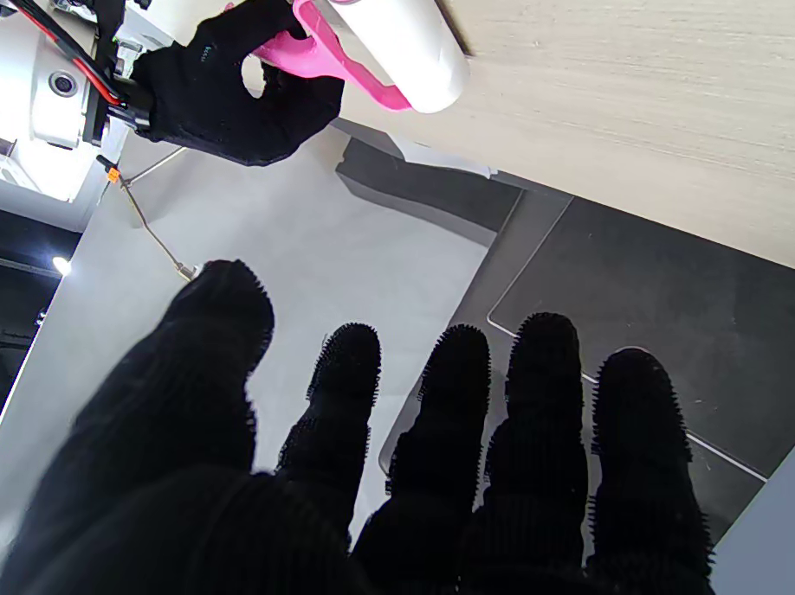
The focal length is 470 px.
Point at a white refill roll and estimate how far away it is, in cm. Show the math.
Location: (396, 21)
Endpoints: (377, 61), (442, 15)
Span in pixels = sqrt((442 - 377)^2 + (61 - 15)^2) = 80 px
Actual span: about 4.2 cm
Distance from the camera = focal length * actual span / span in pixels = 470 * 4.2 / 80 = 24.7 cm
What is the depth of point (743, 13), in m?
0.162
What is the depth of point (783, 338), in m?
0.391
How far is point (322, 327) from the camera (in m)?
0.691
